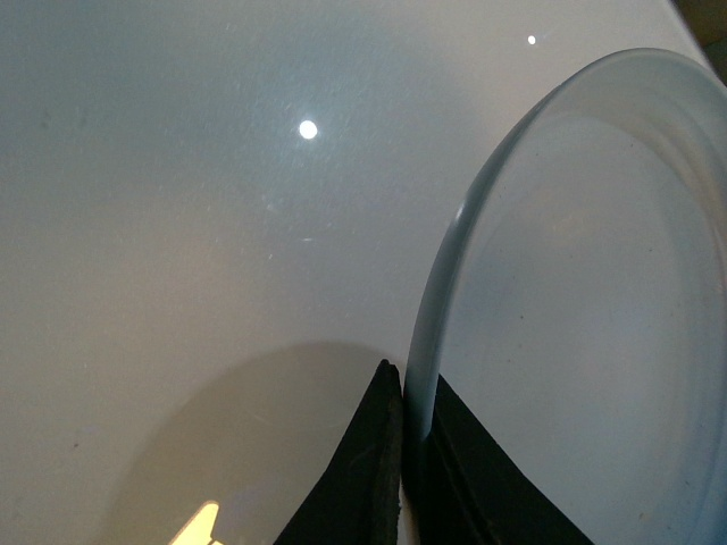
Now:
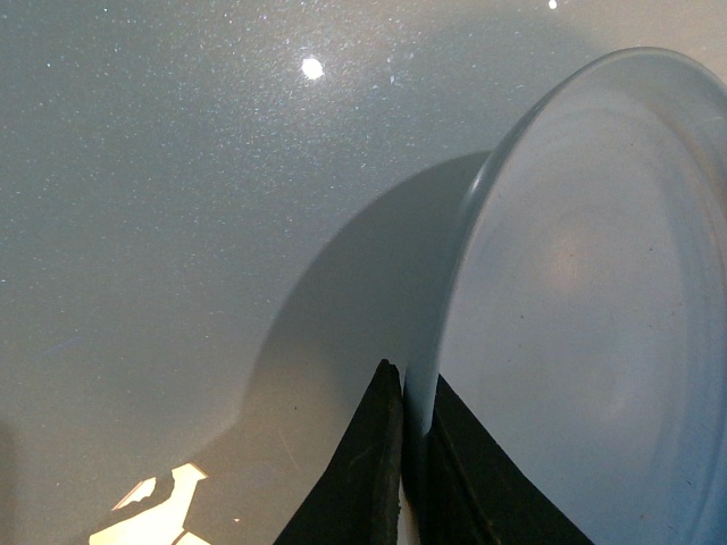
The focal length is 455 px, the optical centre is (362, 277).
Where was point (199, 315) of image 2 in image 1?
[174, 327]
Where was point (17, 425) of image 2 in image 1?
[100, 377]
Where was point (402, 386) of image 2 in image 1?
on the gripper
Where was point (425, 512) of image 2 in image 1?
on the gripper
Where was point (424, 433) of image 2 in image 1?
on the gripper
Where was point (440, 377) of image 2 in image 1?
on the gripper
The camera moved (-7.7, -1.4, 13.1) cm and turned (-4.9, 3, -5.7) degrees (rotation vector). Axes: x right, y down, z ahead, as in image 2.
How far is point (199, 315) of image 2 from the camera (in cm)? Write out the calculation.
Match in image 1: (174, 327)
Lens distortion: small
Corrected for the turn = (174, 327) rotated by (4.9, -3, 5.7) degrees = (144, 268)
Disparity in x = 144 − 199 = -55 px
Pixels from centre = 144 − 362 = -218 px
Depth = (focal length × move right − pixels from centre × move ahead) / disparity = (455 × (-7.7) − (-218) × 13.1) / (-55) = (-3503.5 − (-2855.8)) / (-55) = -647.7 / (-55) = 11.8 cm
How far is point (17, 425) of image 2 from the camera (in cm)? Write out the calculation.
Match in image 1: (100, 377)
Lens distortion: small
Corrected for the turn = (100, 377) rotated by (4.9, -3, 5.7) degrees = (64, 311)
Disparity in y = 311 − 425 = -114 px
Pixels from centre = 311 − 277 = 34 px
Depth = (focal length × move down − pixels from centre × move ahead) / disparity = (455 × (-1.4) − 34 × 13.1) / (-114) = (-637 − 445.4) / (-114) = -1082.4 / (-114) = 9.5 cm
